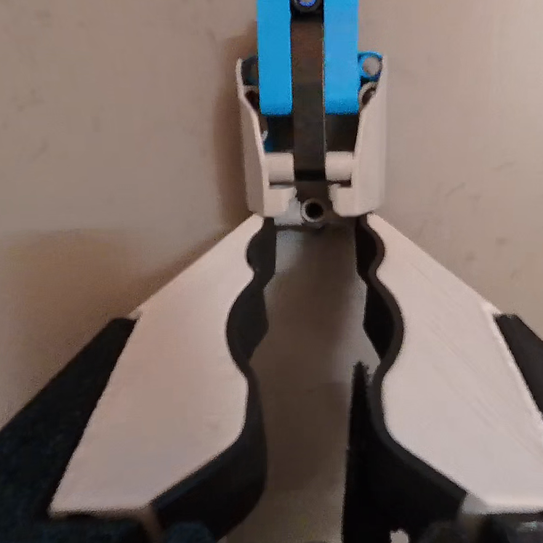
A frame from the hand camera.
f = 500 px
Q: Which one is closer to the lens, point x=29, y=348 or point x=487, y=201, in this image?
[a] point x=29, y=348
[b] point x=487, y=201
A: [b] point x=487, y=201
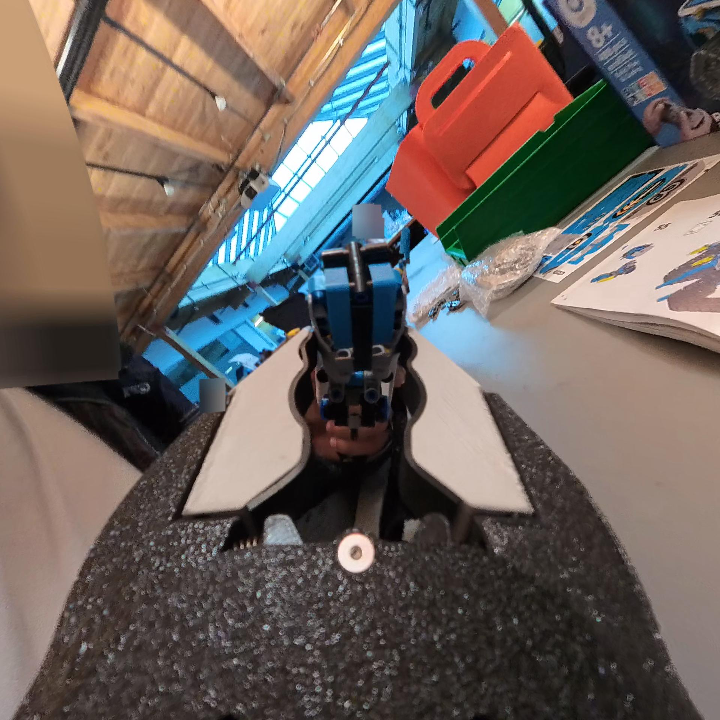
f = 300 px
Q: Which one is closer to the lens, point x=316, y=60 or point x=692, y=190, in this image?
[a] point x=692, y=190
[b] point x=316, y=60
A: [a] point x=692, y=190
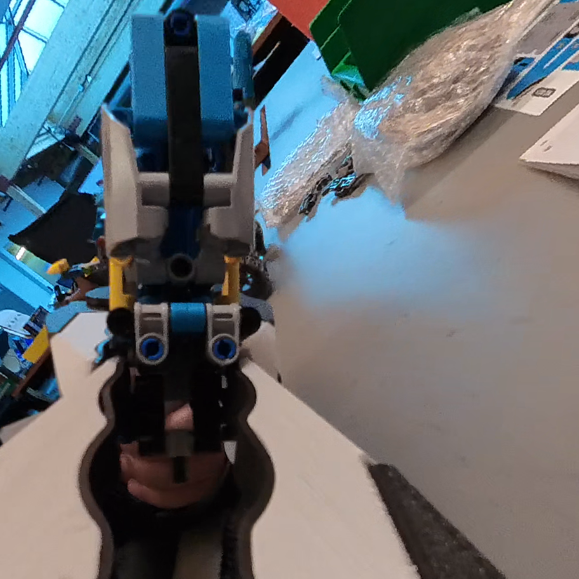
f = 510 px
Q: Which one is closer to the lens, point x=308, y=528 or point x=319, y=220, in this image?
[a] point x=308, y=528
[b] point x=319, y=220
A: [a] point x=308, y=528
